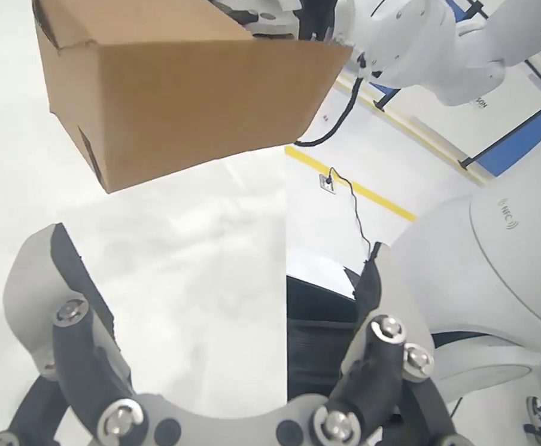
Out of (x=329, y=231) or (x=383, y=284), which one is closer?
(x=383, y=284)

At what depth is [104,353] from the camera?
0.216ft

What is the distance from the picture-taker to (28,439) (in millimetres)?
58

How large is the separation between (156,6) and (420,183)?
2.909 metres

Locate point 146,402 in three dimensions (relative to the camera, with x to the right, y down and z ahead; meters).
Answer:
(-0.027, 0.039, 0.057)

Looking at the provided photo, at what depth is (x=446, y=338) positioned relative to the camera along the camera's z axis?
0.405 metres

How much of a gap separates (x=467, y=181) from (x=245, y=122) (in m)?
4.034

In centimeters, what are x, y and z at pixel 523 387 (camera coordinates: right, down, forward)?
(172.9, 111.1, 198.9)

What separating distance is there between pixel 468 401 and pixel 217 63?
2204 mm

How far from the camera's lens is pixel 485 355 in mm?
371

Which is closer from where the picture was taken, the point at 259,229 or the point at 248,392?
the point at 248,392

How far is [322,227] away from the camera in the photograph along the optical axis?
1.599 meters

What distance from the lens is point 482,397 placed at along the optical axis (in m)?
1.739

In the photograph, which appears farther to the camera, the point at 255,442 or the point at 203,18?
the point at 203,18

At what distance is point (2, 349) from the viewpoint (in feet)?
0.628

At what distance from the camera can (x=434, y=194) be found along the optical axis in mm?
2723

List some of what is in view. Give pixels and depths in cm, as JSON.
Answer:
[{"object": "carton", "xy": [163, 85], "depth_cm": 12.5}]

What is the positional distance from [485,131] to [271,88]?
4293 mm
